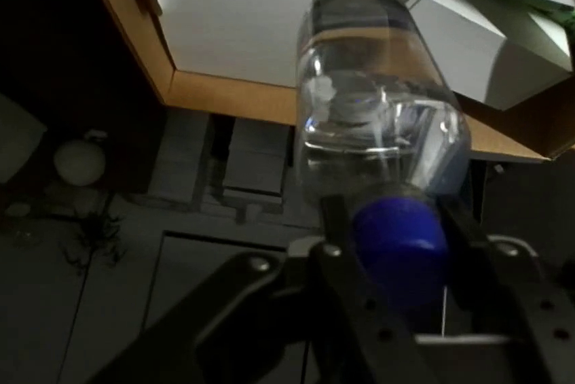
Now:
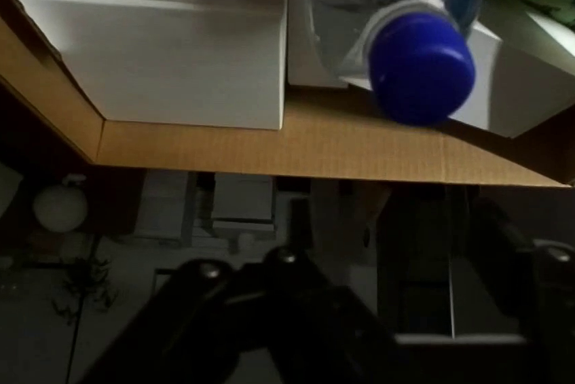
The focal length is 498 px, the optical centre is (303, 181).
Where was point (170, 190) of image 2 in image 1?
[185, 155]
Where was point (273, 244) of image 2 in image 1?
[280, 218]
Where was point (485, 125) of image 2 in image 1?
[483, 99]
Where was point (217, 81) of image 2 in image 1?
[274, 44]
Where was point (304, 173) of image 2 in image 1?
hidden
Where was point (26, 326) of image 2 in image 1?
[37, 272]
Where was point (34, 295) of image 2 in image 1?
[46, 244]
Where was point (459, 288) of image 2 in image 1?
hidden
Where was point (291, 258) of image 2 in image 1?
on the gripper
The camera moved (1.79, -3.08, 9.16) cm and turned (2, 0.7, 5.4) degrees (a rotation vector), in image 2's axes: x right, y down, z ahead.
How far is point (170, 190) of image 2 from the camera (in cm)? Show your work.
Match in image 1: (185, 155)
Lens distortion: small
Corrected for the turn = (185, 155) rotated by (-2, -0.7, -5.4) degrees = (178, 184)
Parallax in x = 178 − 170 = 8 px, too small to triangulate
Depth ≈ 288.1 cm
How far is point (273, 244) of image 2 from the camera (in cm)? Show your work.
Match in image 1: (280, 218)
Lens distortion: small
Corrected for the turn = (280, 218) rotated by (-2, -0.7, -5.4) degrees = (278, 238)
Parallax in y = 238 − 244 = -6 px, too small to triangulate
Depth ≈ 313.7 cm
